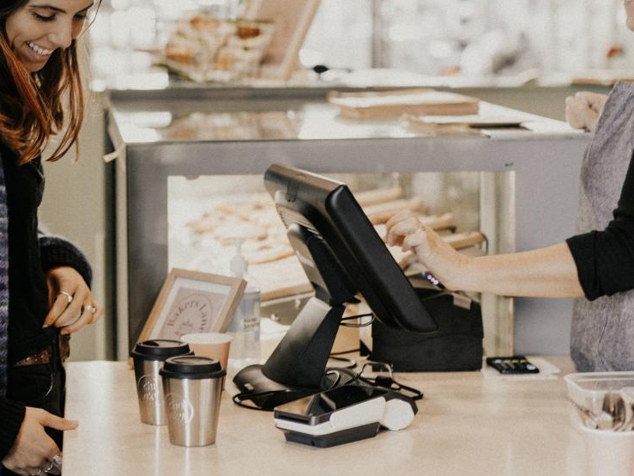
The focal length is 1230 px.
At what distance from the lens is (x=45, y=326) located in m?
1.97

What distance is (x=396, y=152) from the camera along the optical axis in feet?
7.85

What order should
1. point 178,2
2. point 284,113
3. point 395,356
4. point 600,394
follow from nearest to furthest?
1. point 600,394
2. point 395,356
3. point 284,113
4. point 178,2

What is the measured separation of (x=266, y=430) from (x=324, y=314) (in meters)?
0.21

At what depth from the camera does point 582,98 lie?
8.09ft

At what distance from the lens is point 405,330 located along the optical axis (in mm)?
1923

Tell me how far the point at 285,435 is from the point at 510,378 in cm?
53

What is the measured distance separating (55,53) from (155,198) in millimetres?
380

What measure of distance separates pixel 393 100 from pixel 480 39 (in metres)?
7.22

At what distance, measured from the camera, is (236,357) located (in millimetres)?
2313

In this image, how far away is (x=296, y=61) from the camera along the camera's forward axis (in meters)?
3.72

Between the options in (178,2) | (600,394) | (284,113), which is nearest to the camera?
(600,394)

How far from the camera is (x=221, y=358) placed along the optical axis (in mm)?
2005

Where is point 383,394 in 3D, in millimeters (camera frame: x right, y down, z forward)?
(97, 232, 1834)

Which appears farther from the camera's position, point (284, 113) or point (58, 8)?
point (284, 113)

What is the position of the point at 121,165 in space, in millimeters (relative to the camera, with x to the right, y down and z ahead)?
(-385, -142, 2391)

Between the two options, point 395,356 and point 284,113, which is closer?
point 395,356

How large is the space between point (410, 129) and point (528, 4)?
777 centimetres

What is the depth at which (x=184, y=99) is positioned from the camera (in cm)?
357

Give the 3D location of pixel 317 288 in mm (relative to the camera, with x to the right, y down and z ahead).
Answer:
(0, 80, 1954)

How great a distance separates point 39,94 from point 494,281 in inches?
31.1

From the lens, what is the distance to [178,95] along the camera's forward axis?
11.6 feet

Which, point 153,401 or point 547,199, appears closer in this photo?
point 153,401
